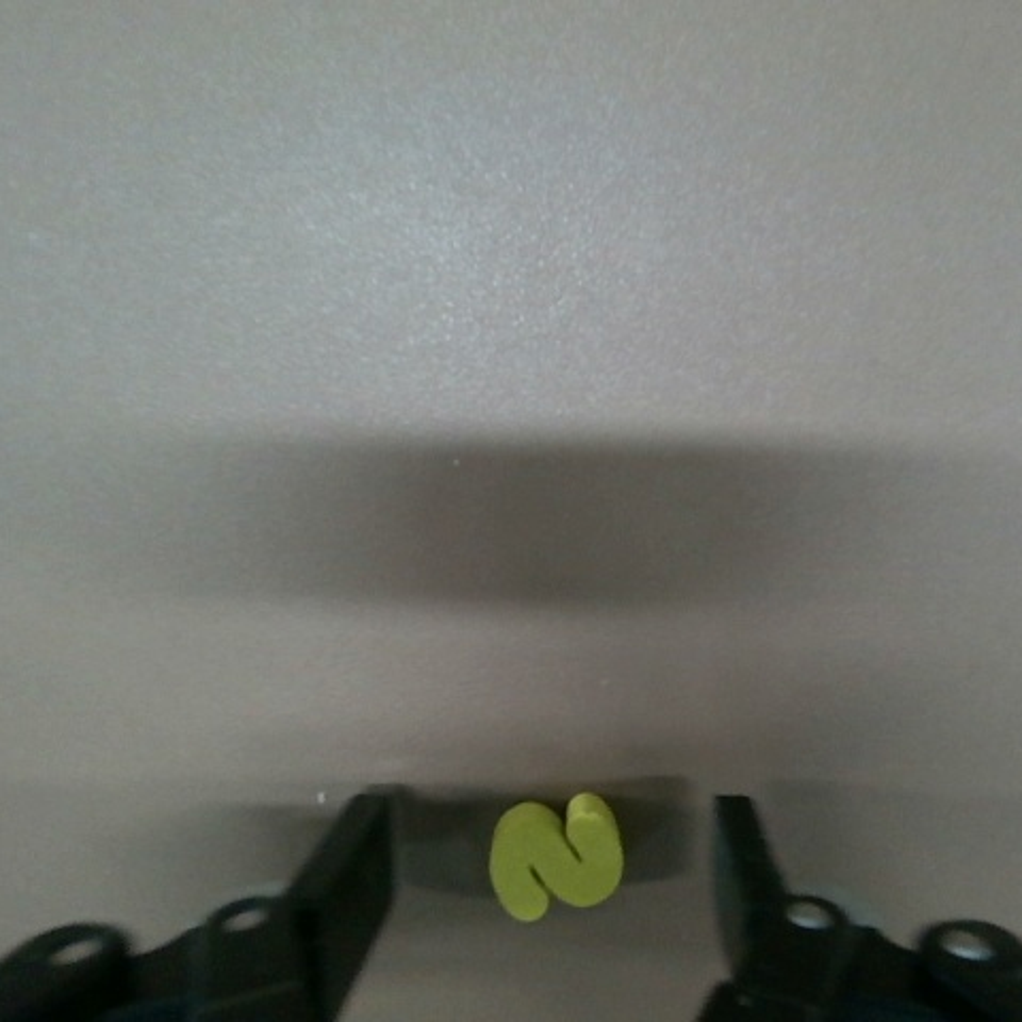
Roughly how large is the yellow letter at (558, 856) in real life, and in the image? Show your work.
True size ≈ 2.4 cm
Edge pixels: (491, 868), (619, 846)
Size in pixels = √((619 − 491)² + (868 − 846)²) = 130 px
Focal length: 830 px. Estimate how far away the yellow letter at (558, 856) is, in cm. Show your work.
Depth = focal length × true size ÷ size in pixels = 830 × 2.4 ÷ 130 = 15.3 cm
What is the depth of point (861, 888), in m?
0.17
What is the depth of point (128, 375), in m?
0.14
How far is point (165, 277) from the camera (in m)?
0.14
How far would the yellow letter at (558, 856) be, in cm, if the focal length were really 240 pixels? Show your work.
Depth = focal length × true size ÷ size in pixels = 240 × 2.4 ÷ 130 = 4.4 cm
